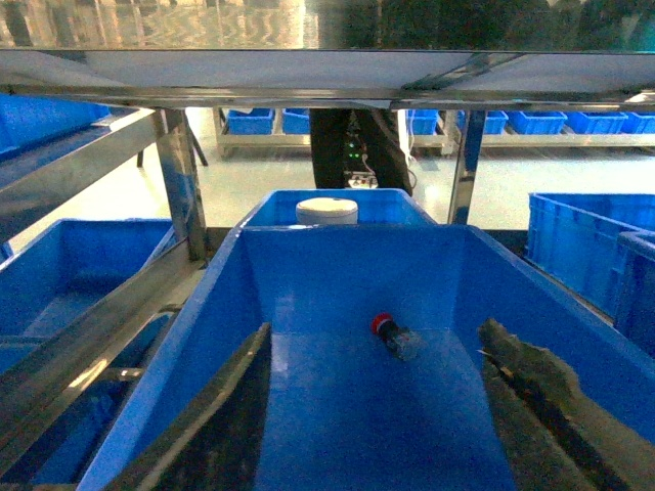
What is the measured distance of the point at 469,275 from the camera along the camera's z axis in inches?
22.92

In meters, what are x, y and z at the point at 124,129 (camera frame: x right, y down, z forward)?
(-0.373, -0.223, 0.729)

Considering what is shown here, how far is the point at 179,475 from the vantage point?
6.1 centimetres

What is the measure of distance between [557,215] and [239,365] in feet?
3.043

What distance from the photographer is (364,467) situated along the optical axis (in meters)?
0.411

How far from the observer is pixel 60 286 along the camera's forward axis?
106.6cm

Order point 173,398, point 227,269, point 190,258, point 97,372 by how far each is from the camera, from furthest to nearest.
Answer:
point 190,258
point 97,372
point 227,269
point 173,398

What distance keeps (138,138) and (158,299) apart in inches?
12.16

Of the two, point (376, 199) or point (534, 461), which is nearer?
point (534, 461)

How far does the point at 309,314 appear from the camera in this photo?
624 mm

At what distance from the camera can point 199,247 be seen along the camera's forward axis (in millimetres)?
1005

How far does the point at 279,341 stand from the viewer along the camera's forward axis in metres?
0.612

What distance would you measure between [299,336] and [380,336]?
0.398 feet

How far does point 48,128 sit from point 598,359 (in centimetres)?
81.8

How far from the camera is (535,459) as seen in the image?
0.074m

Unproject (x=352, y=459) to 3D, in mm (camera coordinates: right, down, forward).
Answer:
(18, 211, 421)

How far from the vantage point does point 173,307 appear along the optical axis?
2.681ft

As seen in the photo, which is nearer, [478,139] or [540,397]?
[540,397]

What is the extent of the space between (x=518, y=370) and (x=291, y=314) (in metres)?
0.556

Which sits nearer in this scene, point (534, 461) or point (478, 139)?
point (534, 461)

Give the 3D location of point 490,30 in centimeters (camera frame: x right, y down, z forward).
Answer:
(5.9, -8.6, 15.5)

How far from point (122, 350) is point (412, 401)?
453mm

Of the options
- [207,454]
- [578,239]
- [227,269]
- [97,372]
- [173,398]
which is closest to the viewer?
[207,454]
